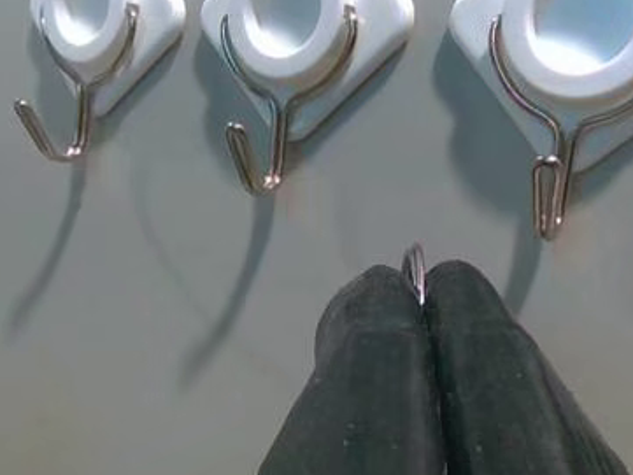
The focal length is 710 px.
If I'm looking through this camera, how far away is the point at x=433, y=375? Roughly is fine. 7 centimetres
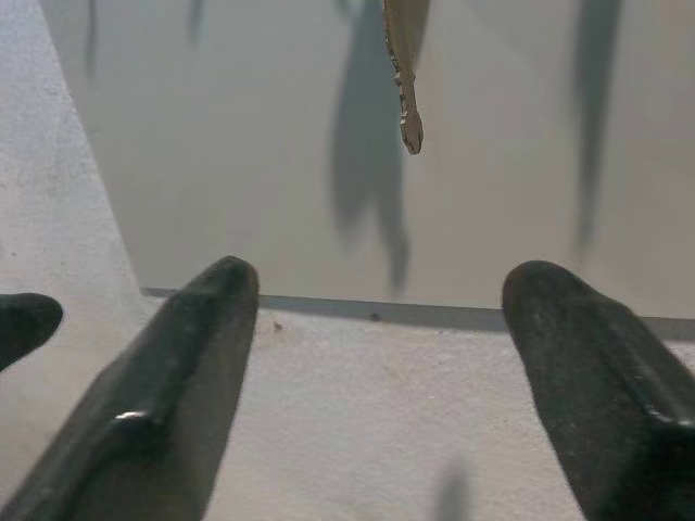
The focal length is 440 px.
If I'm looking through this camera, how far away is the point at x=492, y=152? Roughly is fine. 13 centimetres
